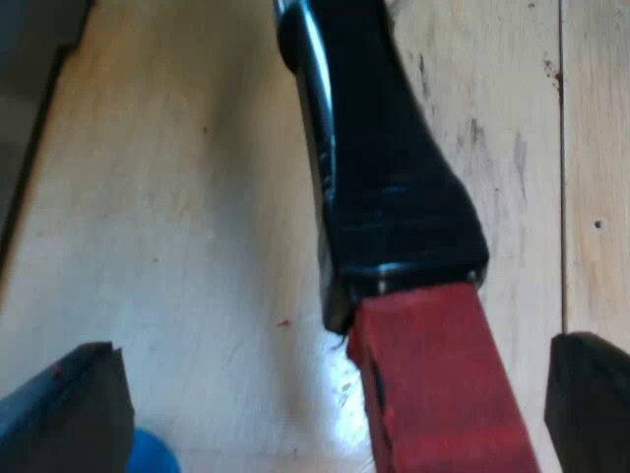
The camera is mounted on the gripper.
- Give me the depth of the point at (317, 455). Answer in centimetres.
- 24.2 centimetres
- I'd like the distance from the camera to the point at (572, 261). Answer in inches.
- 10.8 inches
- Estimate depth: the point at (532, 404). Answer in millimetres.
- 253 millimetres
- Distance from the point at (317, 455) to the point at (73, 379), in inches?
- 6.3 inches
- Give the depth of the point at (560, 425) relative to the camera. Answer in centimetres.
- 11.4 centimetres
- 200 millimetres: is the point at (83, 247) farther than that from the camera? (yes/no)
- yes
